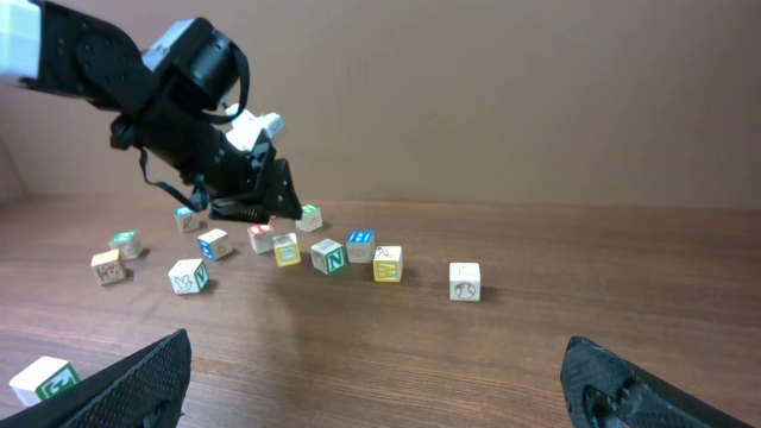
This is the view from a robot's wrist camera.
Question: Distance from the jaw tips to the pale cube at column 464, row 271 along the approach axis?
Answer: 26.6 centimetres

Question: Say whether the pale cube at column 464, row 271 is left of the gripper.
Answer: No

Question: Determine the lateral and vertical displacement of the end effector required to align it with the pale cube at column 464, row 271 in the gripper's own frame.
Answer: 8.8 centimetres right, 14.9 centimetres down

